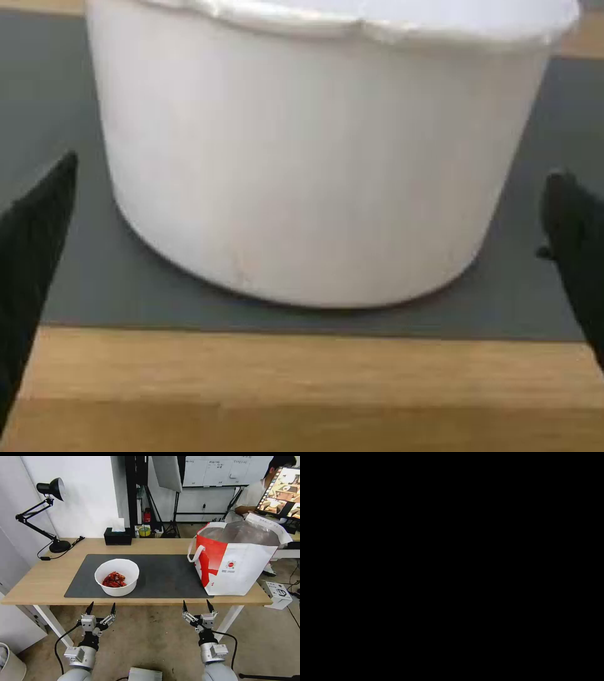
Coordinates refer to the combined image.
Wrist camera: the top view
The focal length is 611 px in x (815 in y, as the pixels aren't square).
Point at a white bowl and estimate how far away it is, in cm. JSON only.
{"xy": [317, 115], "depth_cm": 20.2}
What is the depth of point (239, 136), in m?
0.211
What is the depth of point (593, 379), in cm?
22.8
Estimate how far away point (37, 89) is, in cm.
41.2
